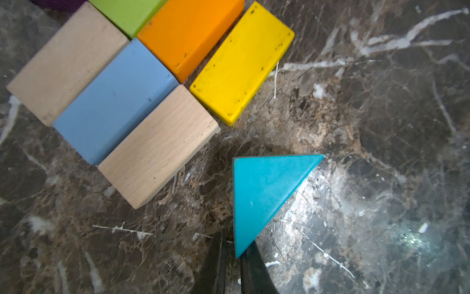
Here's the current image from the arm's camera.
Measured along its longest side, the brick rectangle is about 2.4 inches.
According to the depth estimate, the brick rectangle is 3.3 inches from the camera.
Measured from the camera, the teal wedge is 2.8 inches away.
